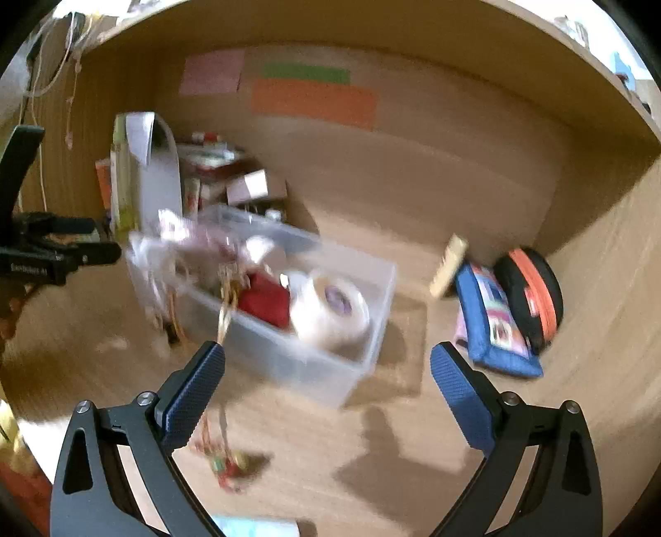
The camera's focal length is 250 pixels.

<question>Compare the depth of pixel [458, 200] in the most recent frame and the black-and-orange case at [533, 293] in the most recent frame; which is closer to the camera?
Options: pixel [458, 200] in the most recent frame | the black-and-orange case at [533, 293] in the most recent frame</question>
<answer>the black-and-orange case at [533, 293] in the most recent frame</answer>
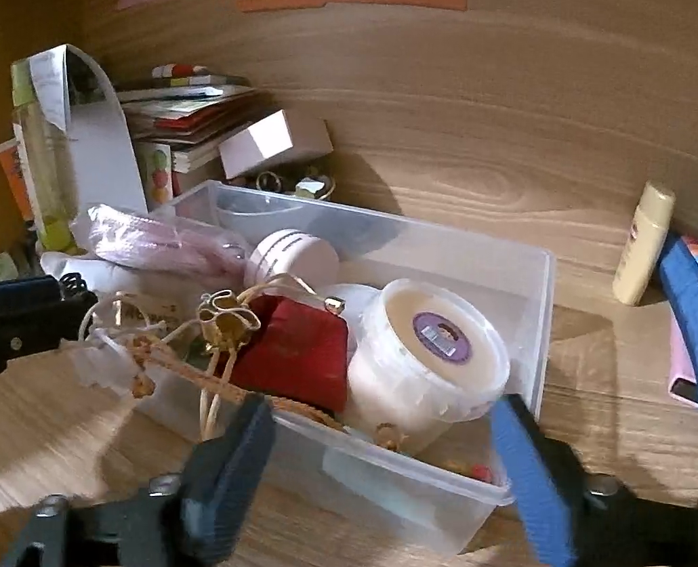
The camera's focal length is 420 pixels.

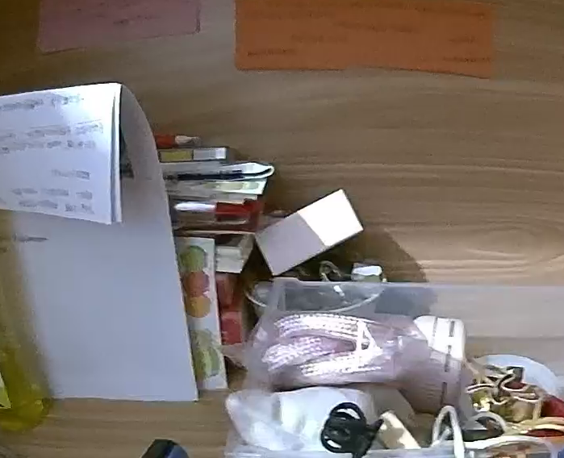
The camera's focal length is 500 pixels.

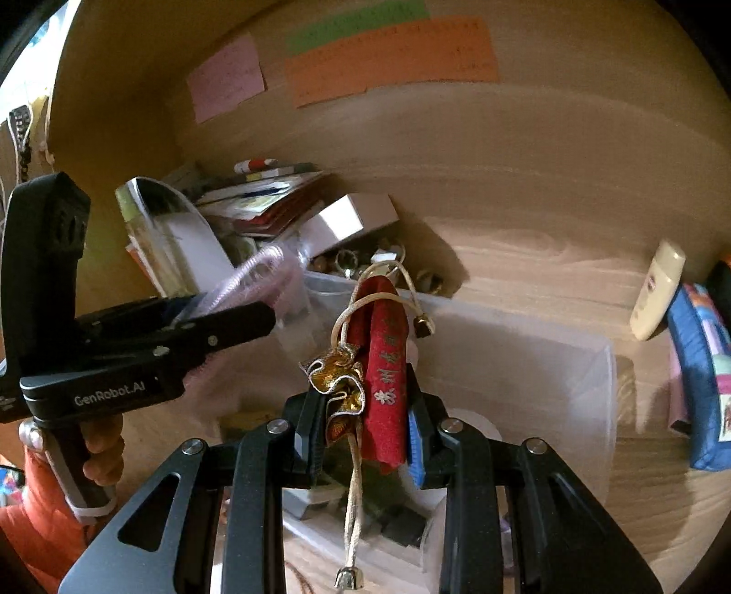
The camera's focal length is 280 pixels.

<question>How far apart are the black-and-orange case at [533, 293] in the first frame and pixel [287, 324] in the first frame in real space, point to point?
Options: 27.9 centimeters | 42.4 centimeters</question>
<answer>27.9 centimeters</answer>
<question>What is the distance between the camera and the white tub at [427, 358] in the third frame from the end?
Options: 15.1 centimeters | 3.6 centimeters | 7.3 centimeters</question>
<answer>15.1 centimeters</answer>
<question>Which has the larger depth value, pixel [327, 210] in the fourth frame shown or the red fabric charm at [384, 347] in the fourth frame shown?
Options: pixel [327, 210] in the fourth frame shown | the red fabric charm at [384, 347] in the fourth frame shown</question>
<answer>pixel [327, 210] in the fourth frame shown</answer>
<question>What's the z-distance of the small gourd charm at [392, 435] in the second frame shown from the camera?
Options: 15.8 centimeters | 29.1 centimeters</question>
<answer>15.8 centimeters</answer>
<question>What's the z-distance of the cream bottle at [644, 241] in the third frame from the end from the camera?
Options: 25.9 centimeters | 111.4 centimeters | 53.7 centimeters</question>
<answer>25.9 centimeters</answer>
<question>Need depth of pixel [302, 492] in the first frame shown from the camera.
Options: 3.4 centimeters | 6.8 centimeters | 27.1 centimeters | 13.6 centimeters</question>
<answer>13.6 centimeters</answer>
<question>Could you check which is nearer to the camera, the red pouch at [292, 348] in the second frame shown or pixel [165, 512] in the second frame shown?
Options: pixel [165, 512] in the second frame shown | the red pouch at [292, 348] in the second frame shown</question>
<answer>pixel [165, 512] in the second frame shown</answer>
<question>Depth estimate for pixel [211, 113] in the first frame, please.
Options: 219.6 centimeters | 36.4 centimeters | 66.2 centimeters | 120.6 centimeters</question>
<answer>36.4 centimeters</answer>
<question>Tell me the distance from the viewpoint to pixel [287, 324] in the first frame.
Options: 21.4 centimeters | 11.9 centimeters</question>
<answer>21.4 centimeters</answer>
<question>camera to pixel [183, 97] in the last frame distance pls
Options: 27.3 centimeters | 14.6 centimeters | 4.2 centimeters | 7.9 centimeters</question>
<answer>27.3 centimeters</answer>
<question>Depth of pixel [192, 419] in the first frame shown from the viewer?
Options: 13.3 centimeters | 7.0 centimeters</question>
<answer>7.0 centimeters</answer>
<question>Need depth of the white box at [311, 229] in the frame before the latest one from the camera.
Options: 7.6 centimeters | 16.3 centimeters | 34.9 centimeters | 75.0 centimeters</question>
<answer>34.9 centimeters</answer>
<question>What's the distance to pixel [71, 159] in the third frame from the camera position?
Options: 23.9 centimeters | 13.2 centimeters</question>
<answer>23.9 centimeters</answer>
